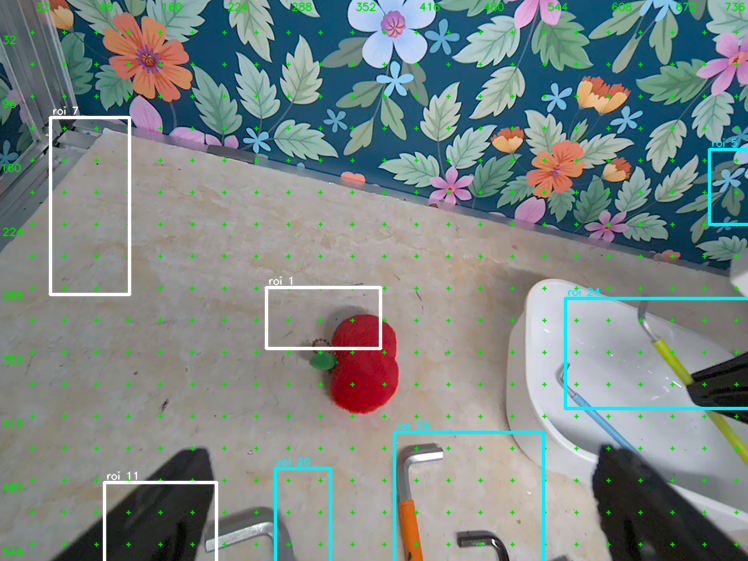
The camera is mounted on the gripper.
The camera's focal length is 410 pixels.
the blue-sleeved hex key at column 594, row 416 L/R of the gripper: Right
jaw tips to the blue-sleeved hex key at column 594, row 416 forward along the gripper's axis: 8 inches
